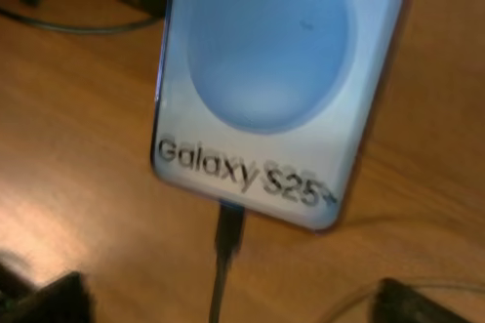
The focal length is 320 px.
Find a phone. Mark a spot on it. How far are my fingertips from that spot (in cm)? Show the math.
Where the fingertips would meet: at (233, 291), depth ≈ 9.5 cm
Phone: at (270, 66), depth ≈ 10.2 cm
Forward = object depth − fingertip depth = 10.2 − 9.5 = 0.7 cm
Right of the fingertips ≈ 1.2 cm
Down from the fingertips ≈ -7.0 cm
Total distance = √(forward² + right² + down²) = √(0.7² + 1.2² + (-7.0)²) = 7.1 cm
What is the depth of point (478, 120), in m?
0.339
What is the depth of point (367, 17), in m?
0.093
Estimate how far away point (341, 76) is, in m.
0.096
